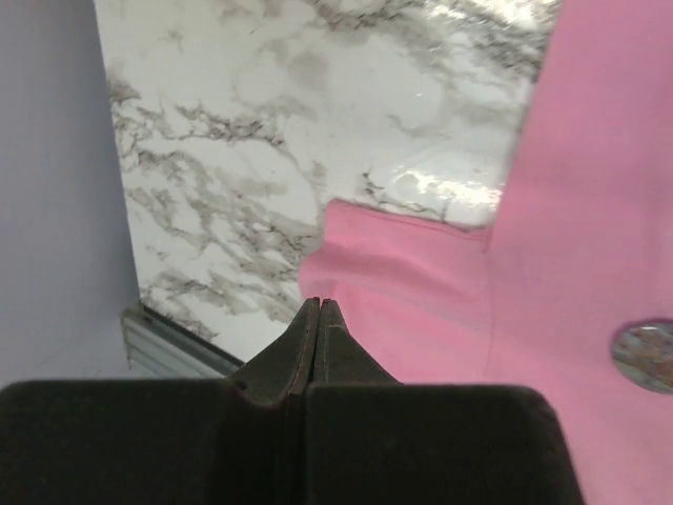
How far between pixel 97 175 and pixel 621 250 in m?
0.423

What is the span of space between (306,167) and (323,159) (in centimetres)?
1.5

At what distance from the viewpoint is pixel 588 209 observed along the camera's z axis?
0.652 ft

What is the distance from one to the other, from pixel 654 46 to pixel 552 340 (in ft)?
0.490

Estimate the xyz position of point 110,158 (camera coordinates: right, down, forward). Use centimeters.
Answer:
(-22.1, -9.6, 39.5)

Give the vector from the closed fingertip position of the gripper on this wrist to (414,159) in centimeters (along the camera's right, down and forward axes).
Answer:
(4.9, -7.4, 8.5)

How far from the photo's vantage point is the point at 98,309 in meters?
0.451

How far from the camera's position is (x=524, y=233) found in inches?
8.62

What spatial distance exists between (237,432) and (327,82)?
0.234 metres

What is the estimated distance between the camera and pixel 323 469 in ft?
0.097

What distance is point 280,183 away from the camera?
290 mm

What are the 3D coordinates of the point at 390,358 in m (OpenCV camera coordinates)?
(0.038, 0.074, 0.303)

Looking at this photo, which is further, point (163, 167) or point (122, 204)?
point (122, 204)

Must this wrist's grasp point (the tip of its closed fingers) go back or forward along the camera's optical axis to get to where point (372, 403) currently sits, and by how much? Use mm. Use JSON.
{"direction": "back", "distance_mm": 116}

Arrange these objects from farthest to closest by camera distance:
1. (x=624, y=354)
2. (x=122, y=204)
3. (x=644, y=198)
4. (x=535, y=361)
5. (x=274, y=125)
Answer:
(x=122, y=204)
(x=274, y=125)
(x=535, y=361)
(x=624, y=354)
(x=644, y=198)

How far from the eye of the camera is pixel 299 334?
10.8 centimetres

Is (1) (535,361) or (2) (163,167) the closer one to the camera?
(1) (535,361)

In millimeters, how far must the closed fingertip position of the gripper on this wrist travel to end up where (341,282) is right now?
138

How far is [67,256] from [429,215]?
35.1 centimetres

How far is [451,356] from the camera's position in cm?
27.4

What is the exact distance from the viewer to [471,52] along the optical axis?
198mm

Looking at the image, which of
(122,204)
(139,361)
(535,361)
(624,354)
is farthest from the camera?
(139,361)

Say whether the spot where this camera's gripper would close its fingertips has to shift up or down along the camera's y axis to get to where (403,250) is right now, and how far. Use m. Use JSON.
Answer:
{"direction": "up", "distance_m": 0.023}

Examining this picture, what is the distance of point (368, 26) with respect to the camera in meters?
0.217

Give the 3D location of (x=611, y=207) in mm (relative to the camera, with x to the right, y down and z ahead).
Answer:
(129, -24, 193)

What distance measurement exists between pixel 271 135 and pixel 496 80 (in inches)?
5.73

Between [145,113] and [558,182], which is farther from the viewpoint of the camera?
[145,113]
